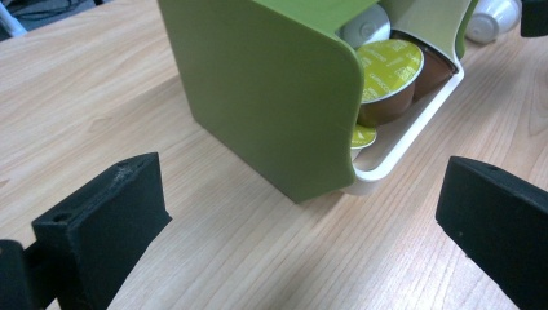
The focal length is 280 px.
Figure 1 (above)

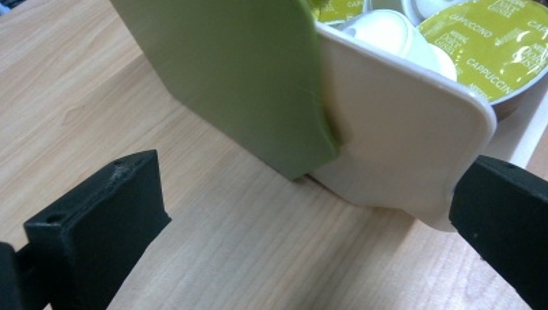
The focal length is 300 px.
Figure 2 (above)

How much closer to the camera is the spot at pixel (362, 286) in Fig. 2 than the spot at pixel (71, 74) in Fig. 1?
12.8 centimetres.
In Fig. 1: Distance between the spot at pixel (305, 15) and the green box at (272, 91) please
~4.2 centimetres.
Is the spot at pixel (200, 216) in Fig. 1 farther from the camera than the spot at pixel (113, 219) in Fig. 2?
Yes.
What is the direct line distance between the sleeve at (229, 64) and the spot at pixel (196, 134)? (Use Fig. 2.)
~9.9 centimetres.
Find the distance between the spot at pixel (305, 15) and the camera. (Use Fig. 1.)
~10.4 centimetres.
